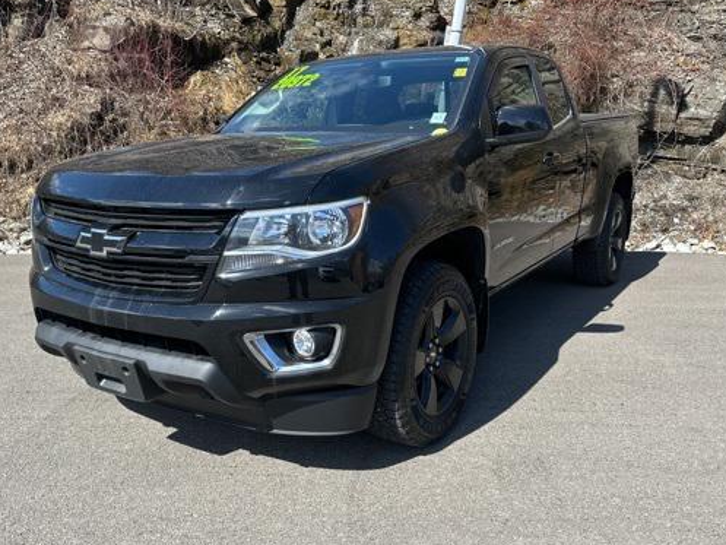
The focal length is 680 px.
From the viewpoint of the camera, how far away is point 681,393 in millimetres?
3762

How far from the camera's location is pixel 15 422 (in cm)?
341

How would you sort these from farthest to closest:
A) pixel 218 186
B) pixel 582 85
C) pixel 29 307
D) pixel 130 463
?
pixel 582 85 > pixel 29 307 > pixel 130 463 > pixel 218 186

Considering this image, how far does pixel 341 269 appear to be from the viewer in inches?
97.2

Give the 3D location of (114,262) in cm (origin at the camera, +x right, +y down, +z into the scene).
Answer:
(-99, -4, 270)

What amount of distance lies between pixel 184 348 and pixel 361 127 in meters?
1.58

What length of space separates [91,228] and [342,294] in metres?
1.10

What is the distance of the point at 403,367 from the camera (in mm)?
2800

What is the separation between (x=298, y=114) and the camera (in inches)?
157

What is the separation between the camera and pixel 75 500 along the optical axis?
2.75 meters

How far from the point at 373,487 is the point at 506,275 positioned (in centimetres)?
157

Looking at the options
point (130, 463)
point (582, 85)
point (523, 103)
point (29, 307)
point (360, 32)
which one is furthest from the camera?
point (360, 32)

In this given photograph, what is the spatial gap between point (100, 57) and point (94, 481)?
9.12m

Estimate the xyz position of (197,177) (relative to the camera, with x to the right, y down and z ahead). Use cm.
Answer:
(-63, -36, 258)

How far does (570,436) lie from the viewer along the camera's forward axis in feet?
10.7

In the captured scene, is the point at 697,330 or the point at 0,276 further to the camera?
the point at 0,276

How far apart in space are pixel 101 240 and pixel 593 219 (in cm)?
388

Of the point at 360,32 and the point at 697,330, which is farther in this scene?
the point at 360,32

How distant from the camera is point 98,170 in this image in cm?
288

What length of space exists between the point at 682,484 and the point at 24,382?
3475 mm

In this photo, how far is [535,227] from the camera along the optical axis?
163 inches

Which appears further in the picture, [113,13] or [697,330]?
[113,13]

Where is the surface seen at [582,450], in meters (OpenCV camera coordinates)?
(1.00, 0.82, 3.13)
